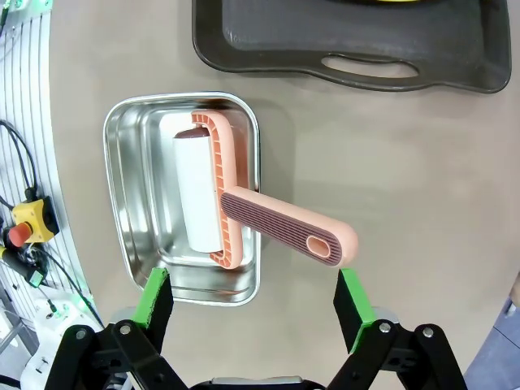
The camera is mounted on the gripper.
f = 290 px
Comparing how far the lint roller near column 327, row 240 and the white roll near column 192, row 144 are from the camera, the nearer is the lint roller.
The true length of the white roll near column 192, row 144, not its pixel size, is 10.4 centimetres.
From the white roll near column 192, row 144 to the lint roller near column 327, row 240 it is 12.9 centimetres.
